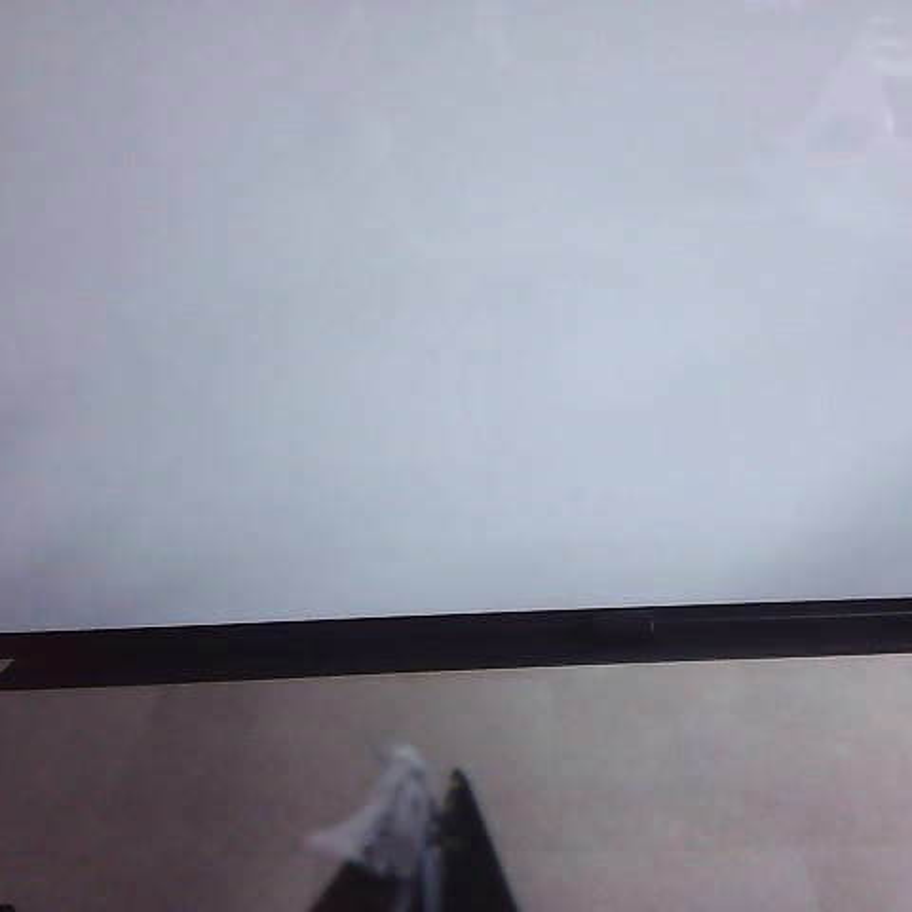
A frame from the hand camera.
Distance from the jaw tips to the whiteboard at (314, 308) along the approach axis? Use a full sentence.
Answer: The along-axis distance from the fingertips to the whiteboard at (314, 308) works out to 12.0 inches.
Relative to where the hand is now, is the whiteboard at (314, 308) left or right? Use a full sentence.
Answer: From the hand's current position, the whiteboard at (314, 308) is to the left.
